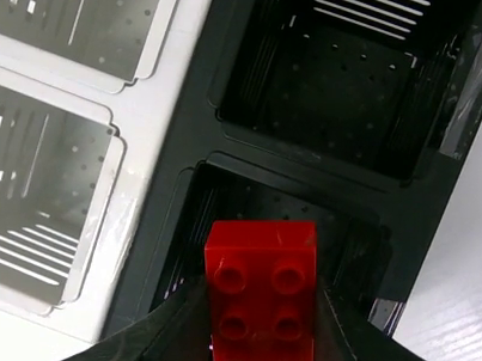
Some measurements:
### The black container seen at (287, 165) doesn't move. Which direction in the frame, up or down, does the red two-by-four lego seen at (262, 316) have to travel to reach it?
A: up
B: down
A

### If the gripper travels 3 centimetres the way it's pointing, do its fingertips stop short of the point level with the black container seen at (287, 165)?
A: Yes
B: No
A

